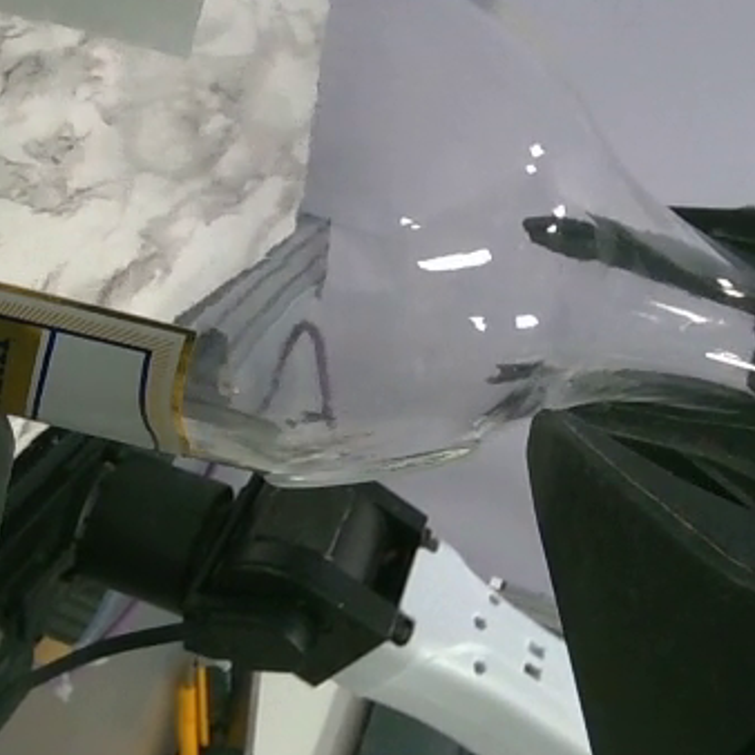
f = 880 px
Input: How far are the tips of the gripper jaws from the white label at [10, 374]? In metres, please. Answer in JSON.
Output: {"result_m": 0.048}
